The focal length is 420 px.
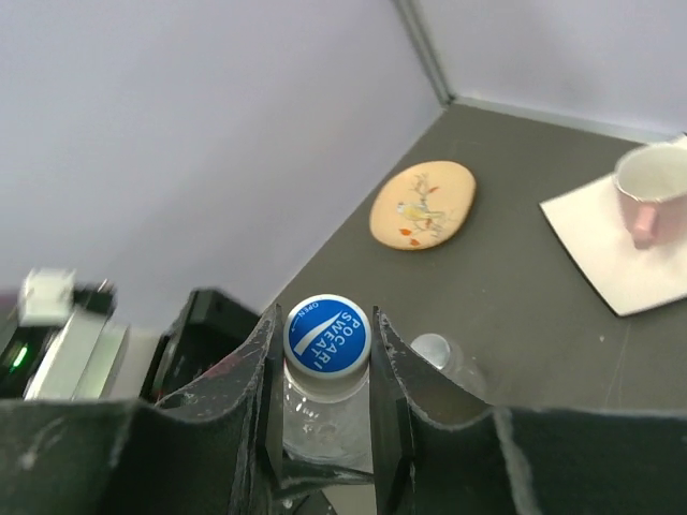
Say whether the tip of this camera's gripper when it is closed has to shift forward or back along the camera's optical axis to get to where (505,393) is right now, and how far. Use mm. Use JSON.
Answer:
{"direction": "forward", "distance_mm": 394}

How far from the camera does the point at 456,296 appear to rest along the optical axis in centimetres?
65.5

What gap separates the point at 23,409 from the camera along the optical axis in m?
0.033

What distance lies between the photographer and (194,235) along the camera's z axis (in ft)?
2.511

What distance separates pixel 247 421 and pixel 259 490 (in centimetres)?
1.6

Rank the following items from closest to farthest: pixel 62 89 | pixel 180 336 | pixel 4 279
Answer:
1. pixel 180 336
2. pixel 62 89
3. pixel 4 279

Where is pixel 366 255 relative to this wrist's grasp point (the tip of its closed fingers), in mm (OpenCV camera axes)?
(48, -30, 650)

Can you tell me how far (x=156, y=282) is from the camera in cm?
76.1

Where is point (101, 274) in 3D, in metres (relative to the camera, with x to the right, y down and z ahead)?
(-0.406, 0.022, 0.701)

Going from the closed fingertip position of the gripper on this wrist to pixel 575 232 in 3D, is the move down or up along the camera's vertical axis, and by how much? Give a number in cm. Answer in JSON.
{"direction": "up", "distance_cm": 6.1}

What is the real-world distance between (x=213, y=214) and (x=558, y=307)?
1.921ft

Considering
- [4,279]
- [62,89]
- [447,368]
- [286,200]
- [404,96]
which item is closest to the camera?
[447,368]

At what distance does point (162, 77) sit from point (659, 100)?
732mm

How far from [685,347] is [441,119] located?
61.3cm

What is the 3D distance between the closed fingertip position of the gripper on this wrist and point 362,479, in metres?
0.131

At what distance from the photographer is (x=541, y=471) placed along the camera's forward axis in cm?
3.0

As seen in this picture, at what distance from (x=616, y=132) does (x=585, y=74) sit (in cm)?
10.6

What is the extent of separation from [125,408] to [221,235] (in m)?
0.792

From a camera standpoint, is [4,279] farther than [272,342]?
Yes

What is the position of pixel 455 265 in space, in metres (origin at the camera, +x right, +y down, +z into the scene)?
(0.183, 0.007, 0.686)

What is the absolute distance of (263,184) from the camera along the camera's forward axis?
79.7 centimetres

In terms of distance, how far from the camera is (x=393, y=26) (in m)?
0.810

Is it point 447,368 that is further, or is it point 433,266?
point 433,266

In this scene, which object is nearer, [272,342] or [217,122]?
[272,342]

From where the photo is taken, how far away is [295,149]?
80.5cm

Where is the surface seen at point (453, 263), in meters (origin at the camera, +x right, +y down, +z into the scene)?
(0.181, 0.004, 0.691)

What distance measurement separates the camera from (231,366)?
0.306 feet
